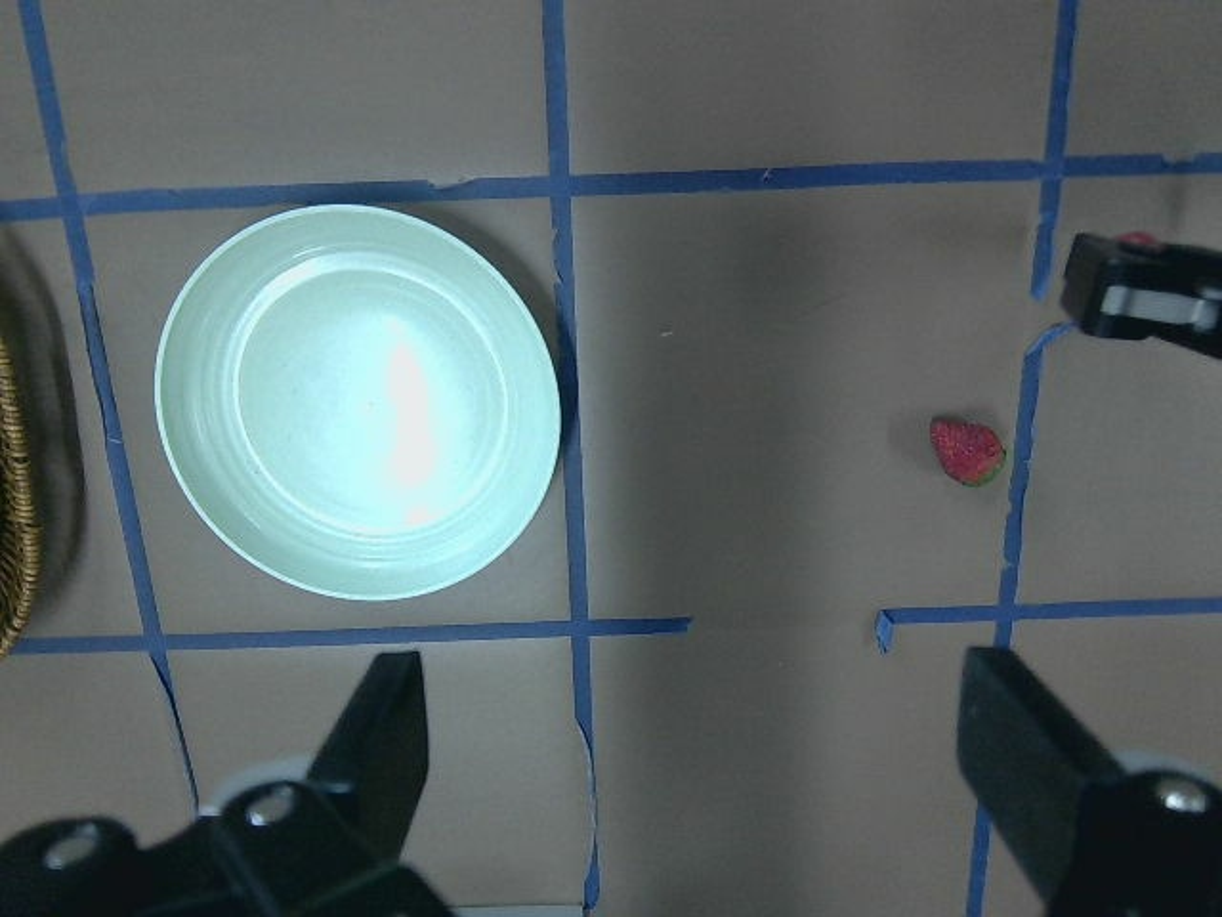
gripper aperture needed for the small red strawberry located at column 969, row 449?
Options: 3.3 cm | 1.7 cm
3.3 cm
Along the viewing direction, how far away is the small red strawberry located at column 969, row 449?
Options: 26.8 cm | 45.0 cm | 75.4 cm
45.0 cm
